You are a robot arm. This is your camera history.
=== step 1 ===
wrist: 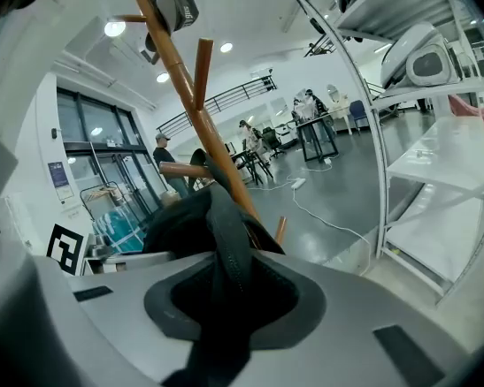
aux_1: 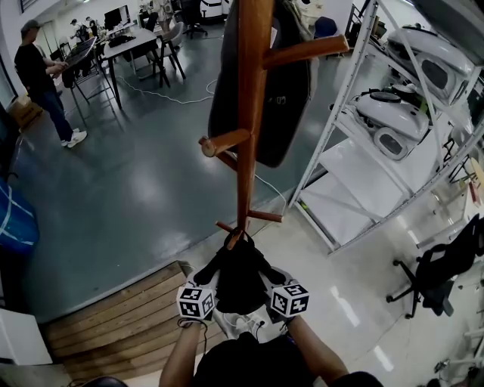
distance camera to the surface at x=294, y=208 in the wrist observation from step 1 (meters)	1.4
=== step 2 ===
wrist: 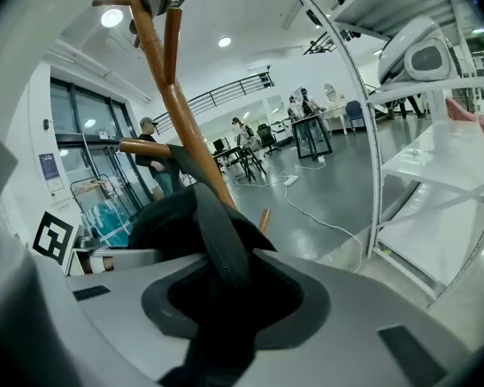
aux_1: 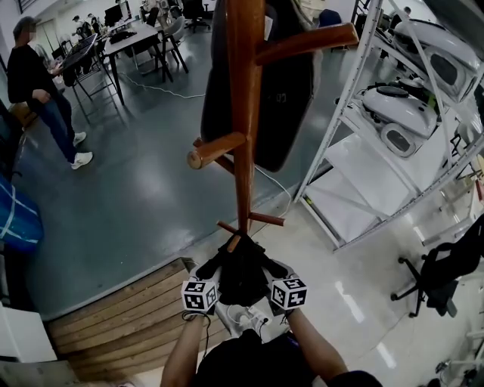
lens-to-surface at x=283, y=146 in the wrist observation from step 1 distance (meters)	4.6
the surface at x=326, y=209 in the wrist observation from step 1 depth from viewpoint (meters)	1.1
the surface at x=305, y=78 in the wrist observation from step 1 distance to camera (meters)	3.3
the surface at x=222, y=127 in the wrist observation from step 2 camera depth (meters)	5.3
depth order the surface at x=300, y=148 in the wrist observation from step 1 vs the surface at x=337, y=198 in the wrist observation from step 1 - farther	surface at x=300, y=148 in the wrist observation from step 1
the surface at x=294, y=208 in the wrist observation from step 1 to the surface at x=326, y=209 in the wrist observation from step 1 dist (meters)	0.4
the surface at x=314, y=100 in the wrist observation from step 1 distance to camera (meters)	3.1
